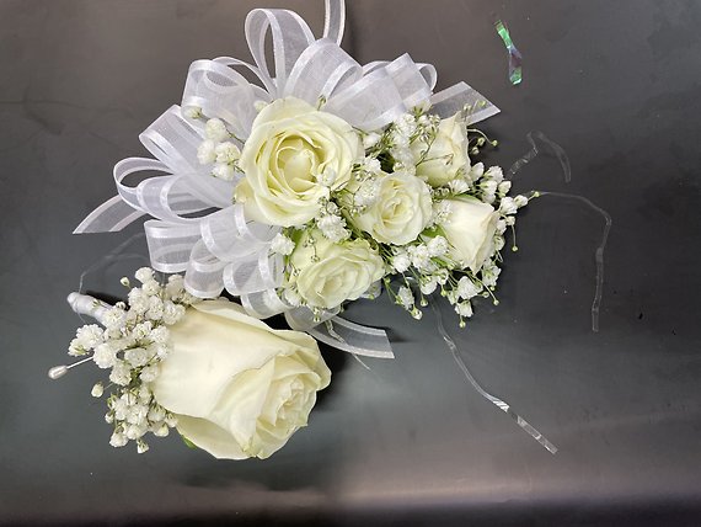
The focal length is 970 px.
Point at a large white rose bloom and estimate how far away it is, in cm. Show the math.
Pixel: (239, 381)
Edges: (167, 356), (311, 406)
Size in pixels = √((311 − 167)² + (406 − 356)²) = 152 px
Physical size ≈ 5.4 cm
Distance = focal length × physical size ÷ size in pixels = 970 × 5.4 ÷ 152 = 34.5 cm
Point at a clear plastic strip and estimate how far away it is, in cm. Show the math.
Pixel: (483, 392)
Edges: (431, 303), (551, 453)
Size in pixels = √((551 − 431)² + (453 − 303)²) = 192 px
Physical size ≈ 7.6 cm
Distance = focal length × physical size ÷ size in pixels = 970 × 7.6 ÷ 192 = 38.4 cm
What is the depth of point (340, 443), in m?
0.386
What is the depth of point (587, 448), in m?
0.381
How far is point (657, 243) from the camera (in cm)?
38.1
